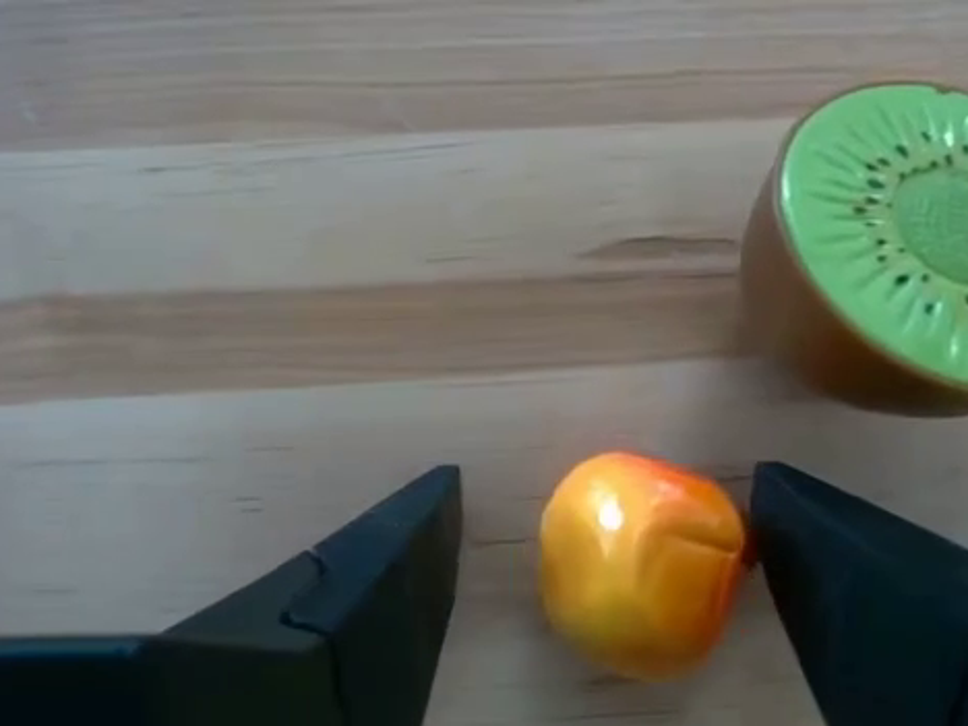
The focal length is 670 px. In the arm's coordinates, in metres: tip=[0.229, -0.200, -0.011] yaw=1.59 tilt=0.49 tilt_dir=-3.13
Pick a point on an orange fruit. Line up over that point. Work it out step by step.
Orange fruit: at (640, 563)
Spot straight below the gripper: (619, 485)
Gap right in the image ≈ 0.000 m
Gap up in the image ≈ -0.009 m
Image right, in the arm's axes = (cos(yaw), sin(yaw)) = (cos(1.59), sin(1.59)) = (-0.019, 1.000)
Image up, in the arm's axes = (-sin(yaw), cos(yaw)) = (-1.000, -0.019)
Move = gap right · image right + gap up · image up = 0.000 · (-0.019, 1.000) + (-0.009) · (-1.000, -0.019) = (0.009, 0.000) m
Goal = tip + move = (0.229, -0.200) + (0.009, 0.000) = (0.238, -0.200) m
Distance to move = √(0.009² + 0.000²) = 0.009 m
Lined up already (within 0.02 m)? 0.009 < 0.02, so yes
